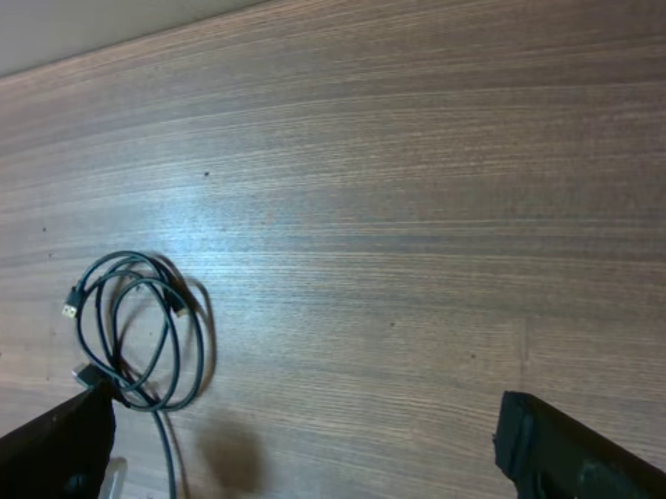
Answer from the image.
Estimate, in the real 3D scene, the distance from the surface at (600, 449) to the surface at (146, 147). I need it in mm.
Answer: The distance is about 472mm.
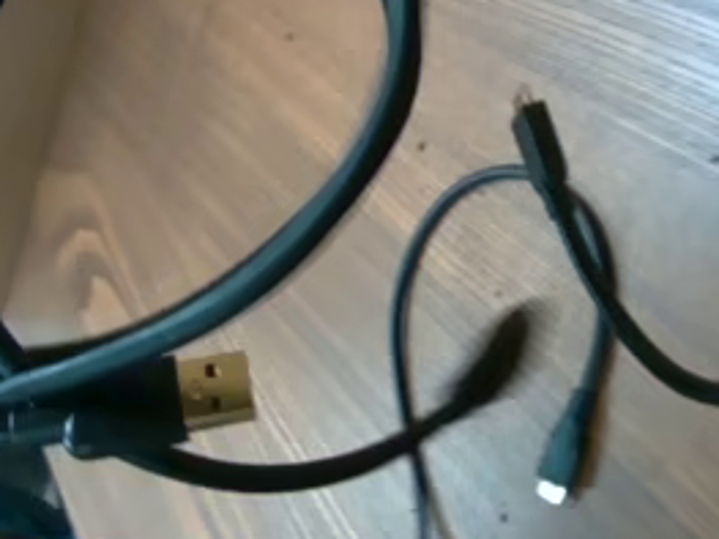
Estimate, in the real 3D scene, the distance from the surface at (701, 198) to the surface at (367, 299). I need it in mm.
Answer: The distance is about 192mm.
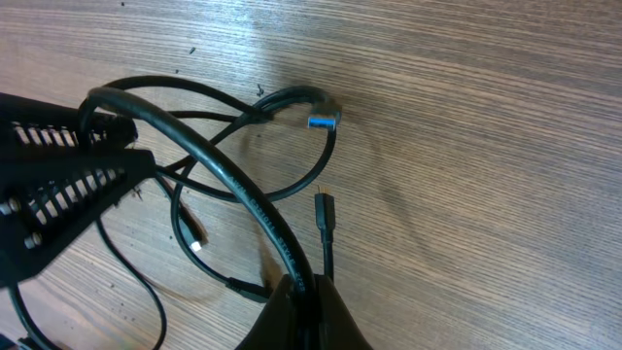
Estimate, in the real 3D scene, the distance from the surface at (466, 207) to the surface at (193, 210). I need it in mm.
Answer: The distance is about 238mm.
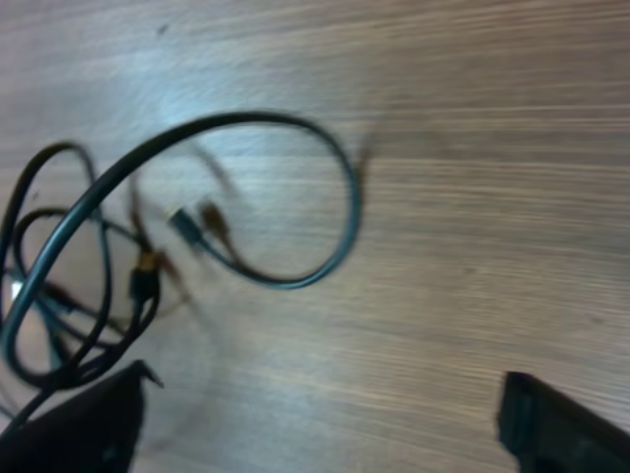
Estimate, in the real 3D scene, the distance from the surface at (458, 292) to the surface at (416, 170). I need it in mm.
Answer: The distance is about 69mm.
